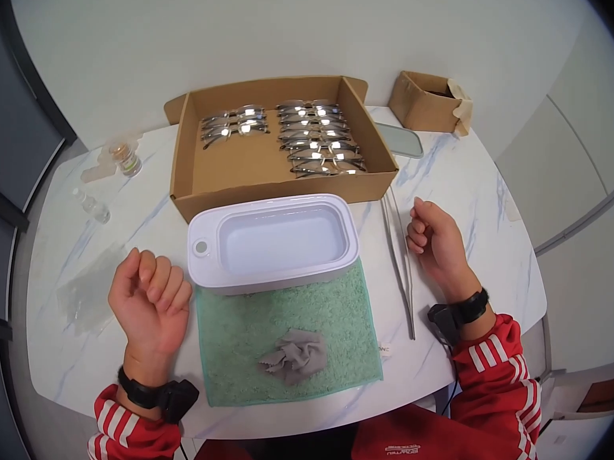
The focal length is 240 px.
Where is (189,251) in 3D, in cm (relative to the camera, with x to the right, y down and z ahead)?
(-14.2, 2.6, 27.2)

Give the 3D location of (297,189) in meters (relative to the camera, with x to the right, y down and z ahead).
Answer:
(-0.013, -0.054, 0.326)

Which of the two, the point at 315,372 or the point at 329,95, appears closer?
the point at 315,372

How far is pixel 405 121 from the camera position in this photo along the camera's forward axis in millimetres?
483

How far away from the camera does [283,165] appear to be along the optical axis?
0.415 metres

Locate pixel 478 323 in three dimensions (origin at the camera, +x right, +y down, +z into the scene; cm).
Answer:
(25.3, 13.6, 27.1)

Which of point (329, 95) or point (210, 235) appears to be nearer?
point (210, 235)

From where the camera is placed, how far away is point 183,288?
0.245 meters

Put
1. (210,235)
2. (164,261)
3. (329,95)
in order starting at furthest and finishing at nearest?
(329,95) → (210,235) → (164,261)

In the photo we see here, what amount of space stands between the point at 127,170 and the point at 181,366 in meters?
0.376

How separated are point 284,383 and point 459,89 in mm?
719

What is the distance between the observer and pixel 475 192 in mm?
445

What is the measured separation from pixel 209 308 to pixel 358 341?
215 millimetres

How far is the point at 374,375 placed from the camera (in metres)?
0.290

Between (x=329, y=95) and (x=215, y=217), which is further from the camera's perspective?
(x=329, y=95)

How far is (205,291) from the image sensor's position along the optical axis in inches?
12.63

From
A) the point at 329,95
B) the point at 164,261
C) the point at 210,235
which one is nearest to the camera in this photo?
the point at 164,261

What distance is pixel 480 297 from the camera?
0.897ft

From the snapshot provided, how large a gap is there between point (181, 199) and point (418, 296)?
0.376 m

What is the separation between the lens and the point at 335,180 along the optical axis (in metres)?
0.331

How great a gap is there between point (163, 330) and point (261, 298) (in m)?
0.145

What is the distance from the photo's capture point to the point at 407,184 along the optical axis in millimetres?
433

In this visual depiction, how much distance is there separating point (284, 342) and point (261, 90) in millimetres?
475
